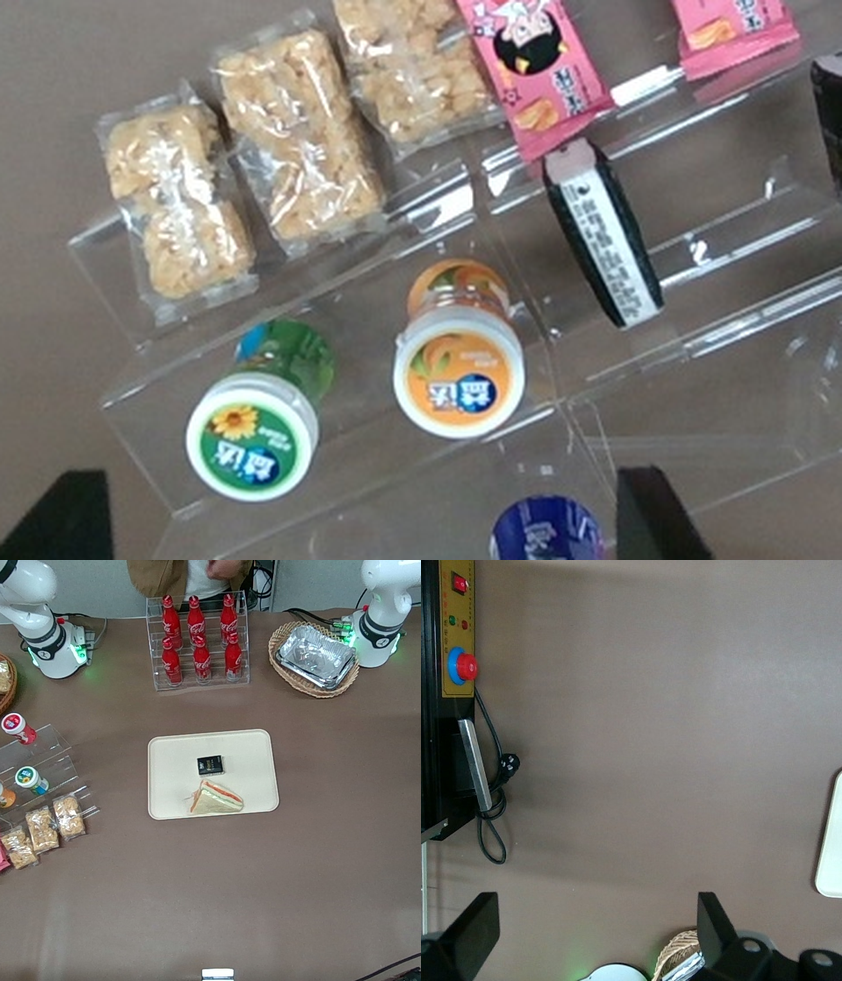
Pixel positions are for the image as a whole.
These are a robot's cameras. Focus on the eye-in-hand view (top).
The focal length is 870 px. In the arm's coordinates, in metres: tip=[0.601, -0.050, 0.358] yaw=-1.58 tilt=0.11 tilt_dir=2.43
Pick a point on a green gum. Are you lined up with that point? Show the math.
Green gum: pixel (259, 410)
Where the gripper would land: (457, 138)
Offset right in the picture ≈ -0.078 m
Offset up in the picture ≈ -0.090 m
Picture right, in the arm's axes = (cos(yaw), sin(yaw)) = (cos(-1.58), sin(-1.58)) = (-0.009, -1.000)
Picture up, in the arm's axes = (-sin(yaw), cos(yaw)) = (1.000, -0.009)
Move = offset right · picture right + offset up · picture up = -0.078 · (-0.009, -1.000) + (-0.090) · (1.000, -0.009) = (-0.089, 0.079) m
New position = tip + move = (0.601, -0.050) + (-0.089, 0.079) = (0.512, 0.029) m
Length of the move = √((-0.089)² + 0.079²) = 0.119 m
Lined up (within 0.02 m)? 0.119 ≥ 0.02, so no
